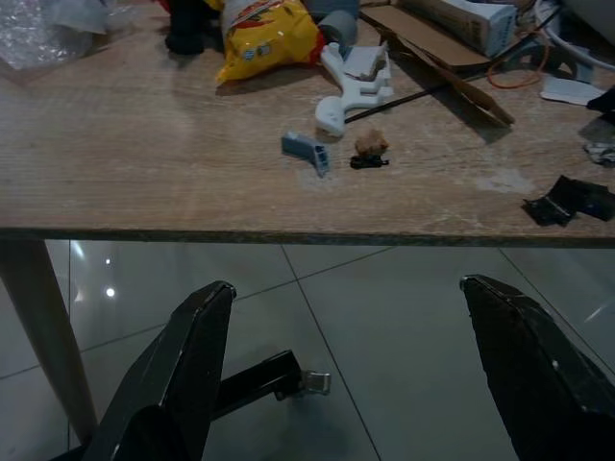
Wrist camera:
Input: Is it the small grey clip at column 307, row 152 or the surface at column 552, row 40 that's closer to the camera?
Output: Pretty sure it's the small grey clip at column 307, row 152.
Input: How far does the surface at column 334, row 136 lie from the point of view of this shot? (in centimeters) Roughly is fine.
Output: 25 cm, roughly.
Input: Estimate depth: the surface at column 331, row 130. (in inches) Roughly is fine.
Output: Roughly 10 in.
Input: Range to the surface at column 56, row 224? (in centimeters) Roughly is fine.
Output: Around 20 cm.
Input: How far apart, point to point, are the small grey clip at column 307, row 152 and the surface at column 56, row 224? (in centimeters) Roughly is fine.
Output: About 14 cm apart.
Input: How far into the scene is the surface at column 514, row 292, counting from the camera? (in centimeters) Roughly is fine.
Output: The camera is 9 cm from the surface at column 514, row 292.
